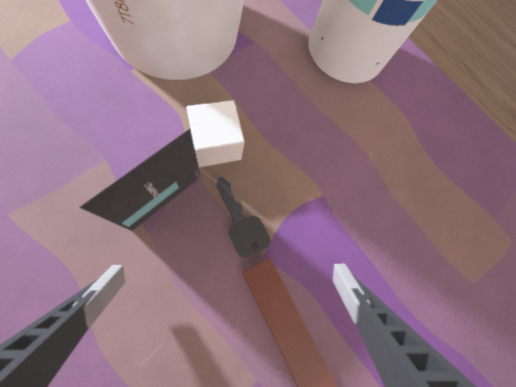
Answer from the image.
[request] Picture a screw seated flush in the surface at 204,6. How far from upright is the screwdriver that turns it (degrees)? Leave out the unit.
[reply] 87
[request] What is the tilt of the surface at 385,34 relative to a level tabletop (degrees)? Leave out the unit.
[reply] 90
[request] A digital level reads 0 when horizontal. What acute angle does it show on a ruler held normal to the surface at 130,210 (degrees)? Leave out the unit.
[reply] 0
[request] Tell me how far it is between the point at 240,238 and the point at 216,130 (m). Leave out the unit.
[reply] 0.06
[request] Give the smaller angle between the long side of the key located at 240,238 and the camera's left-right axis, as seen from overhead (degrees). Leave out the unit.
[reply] 63
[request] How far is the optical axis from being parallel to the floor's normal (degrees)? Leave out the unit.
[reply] 17
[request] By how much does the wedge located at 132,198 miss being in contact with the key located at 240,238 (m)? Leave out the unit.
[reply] 0.01
